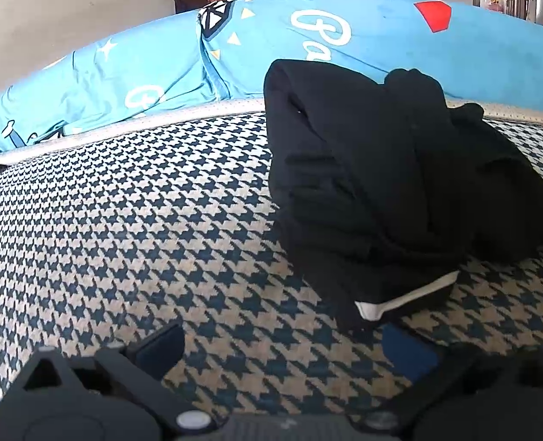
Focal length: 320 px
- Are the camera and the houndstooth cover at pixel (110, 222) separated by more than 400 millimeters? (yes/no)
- no
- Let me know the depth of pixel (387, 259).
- 19.2 centimeters
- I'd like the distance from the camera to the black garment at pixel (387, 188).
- 19.2 centimeters
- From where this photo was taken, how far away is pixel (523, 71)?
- 35.3 centimeters
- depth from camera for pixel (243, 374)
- 17.1 centimeters
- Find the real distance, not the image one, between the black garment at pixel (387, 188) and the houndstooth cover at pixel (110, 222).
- 27.4 centimeters
